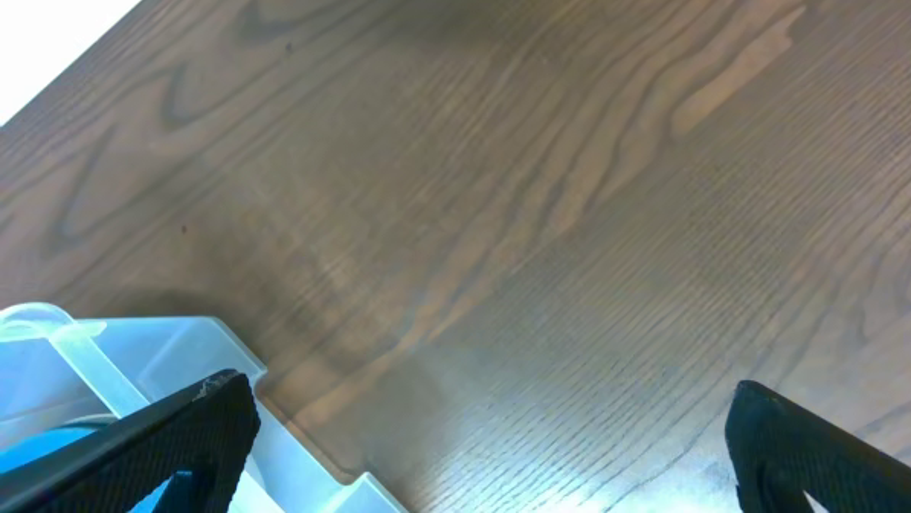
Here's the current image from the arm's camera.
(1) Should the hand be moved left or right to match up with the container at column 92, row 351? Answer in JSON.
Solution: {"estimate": "left"}
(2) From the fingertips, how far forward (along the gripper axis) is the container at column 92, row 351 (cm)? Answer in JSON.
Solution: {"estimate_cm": 12.2}
